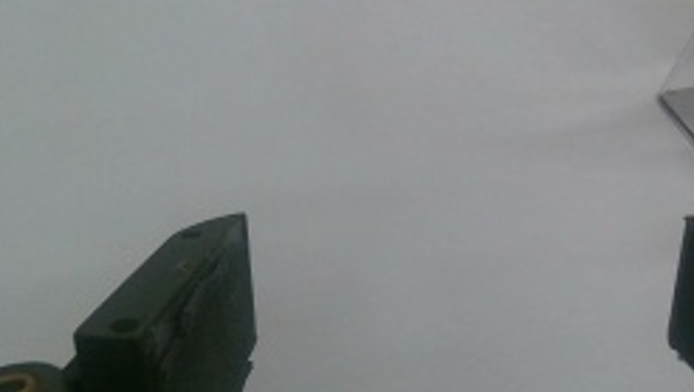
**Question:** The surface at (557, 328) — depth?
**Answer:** The surface at (557, 328) sits about 17.7cm away.

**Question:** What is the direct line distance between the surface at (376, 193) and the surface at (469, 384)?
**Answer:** About 7.2cm, straight-line.

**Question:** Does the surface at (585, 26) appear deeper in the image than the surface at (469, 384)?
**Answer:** Yes.

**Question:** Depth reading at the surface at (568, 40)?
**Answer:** Looks like 27.9cm.

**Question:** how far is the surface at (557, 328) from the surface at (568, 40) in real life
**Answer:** Close to 15.6cm.

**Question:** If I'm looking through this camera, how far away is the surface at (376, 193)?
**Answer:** It's about 20.7cm away.

